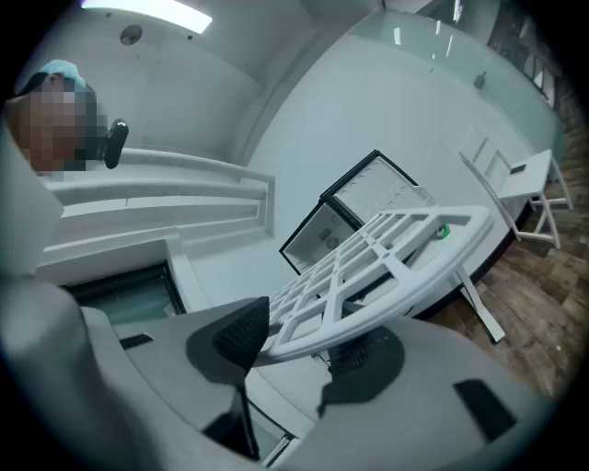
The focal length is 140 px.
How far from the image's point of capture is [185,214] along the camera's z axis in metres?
1.003

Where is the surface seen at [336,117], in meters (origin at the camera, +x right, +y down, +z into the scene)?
(0.360, -1.018, 1.004)

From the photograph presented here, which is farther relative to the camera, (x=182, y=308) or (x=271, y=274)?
(x=271, y=274)

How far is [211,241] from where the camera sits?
1079 millimetres

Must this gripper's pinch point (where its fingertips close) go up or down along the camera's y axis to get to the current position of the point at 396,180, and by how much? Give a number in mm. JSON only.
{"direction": "up", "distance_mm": 298}

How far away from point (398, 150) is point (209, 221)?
1.737m

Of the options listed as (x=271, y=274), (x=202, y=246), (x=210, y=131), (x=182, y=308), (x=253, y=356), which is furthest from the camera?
(x=210, y=131)

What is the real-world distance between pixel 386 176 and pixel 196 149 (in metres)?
2.144

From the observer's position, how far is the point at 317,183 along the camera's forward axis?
1.183 meters

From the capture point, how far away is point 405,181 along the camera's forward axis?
550mm

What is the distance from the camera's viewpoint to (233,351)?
61mm

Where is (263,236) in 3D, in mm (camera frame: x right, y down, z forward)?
(-359, 61, 1517)

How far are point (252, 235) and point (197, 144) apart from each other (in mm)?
1459

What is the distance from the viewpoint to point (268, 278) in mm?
1163

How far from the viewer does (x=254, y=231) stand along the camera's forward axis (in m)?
1.495

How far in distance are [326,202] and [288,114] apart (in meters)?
1.368

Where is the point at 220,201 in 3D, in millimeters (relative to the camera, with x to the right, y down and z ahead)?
(-774, -312, 1302)

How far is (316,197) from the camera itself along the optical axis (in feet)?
3.962

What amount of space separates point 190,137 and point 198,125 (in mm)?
182

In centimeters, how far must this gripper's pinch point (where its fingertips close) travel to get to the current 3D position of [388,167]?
76.3

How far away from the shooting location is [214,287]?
32.94 inches

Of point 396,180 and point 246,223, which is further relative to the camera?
point 246,223

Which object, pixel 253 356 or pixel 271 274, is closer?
pixel 253 356

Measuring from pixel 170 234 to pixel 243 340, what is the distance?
1.146m

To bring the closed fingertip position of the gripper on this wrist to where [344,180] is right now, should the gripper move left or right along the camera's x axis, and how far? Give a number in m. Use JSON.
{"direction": "right", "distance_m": 0.230}

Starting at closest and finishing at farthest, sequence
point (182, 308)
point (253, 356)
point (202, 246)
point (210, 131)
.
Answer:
point (253, 356) < point (182, 308) < point (202, 246) < point (210, 131)

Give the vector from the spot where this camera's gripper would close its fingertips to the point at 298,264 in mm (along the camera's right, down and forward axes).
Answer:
(23, 142, 695)
